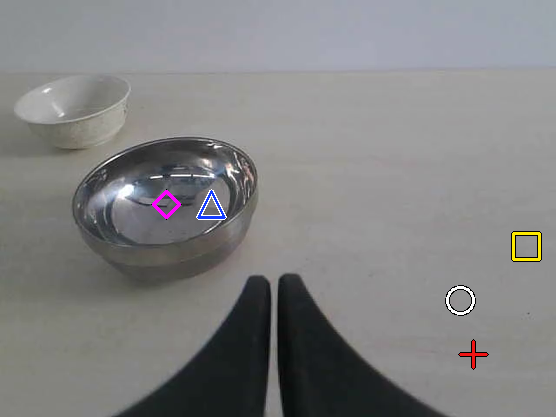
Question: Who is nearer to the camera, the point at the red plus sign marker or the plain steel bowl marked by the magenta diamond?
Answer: the point at the red plus sign marker

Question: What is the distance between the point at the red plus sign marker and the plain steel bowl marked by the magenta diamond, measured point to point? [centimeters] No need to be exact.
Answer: They're about 27 centimeters apart.

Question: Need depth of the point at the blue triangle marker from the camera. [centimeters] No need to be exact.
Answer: Roughly 40 centimeters.

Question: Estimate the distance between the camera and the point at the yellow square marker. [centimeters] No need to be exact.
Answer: It's about 35 centimeters away.

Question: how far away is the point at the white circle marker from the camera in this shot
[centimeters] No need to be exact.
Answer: About 31 centimeters from the camera.

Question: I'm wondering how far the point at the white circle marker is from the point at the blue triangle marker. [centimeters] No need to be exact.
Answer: 22 centimeters

